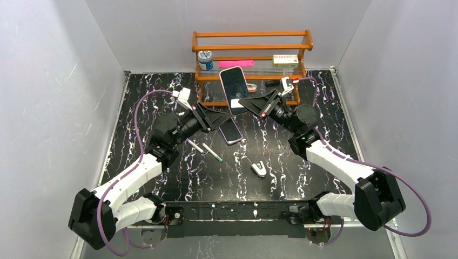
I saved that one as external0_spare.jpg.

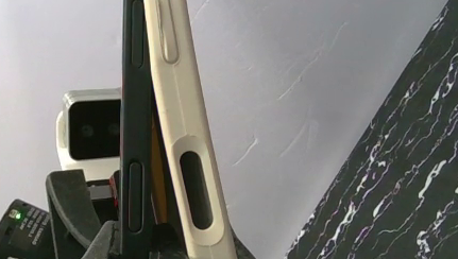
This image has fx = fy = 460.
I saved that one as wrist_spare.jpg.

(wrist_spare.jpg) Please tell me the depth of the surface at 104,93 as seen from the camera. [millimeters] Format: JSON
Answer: {"answer_mm": 299}
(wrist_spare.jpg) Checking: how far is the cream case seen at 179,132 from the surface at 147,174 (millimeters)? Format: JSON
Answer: {"answer_mm": 14}
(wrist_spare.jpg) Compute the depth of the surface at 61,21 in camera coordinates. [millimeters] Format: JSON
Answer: {"answer_mm": 691}
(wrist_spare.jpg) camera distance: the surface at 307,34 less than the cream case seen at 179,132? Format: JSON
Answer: {"answer": false}
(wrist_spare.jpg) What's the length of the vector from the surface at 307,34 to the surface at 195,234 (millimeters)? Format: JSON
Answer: {"answer_mm": 706}
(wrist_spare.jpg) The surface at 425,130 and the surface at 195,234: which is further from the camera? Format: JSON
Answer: {"answer": "surface at 425,130"}
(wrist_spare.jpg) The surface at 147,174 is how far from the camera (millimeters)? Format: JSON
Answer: {"answer_mm": 111}
